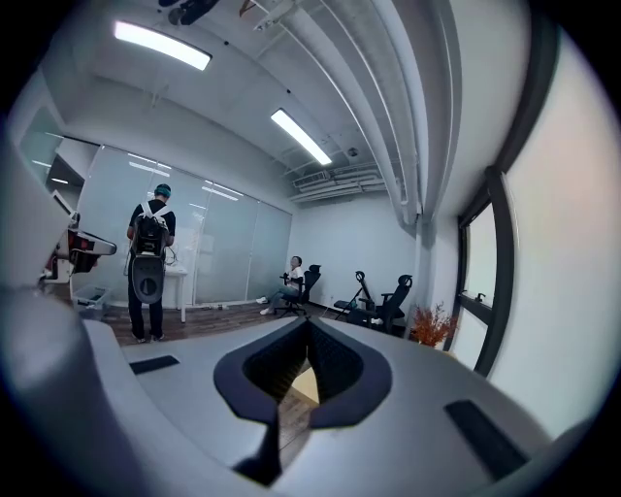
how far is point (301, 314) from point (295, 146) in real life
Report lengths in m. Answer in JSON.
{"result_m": 3.45}
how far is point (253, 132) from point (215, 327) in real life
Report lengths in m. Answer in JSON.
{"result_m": 3.48}
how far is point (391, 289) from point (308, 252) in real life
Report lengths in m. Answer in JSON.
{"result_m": 2.13}
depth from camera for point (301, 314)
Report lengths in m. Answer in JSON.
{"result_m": 2.84}
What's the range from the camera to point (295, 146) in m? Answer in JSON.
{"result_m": 2.67}
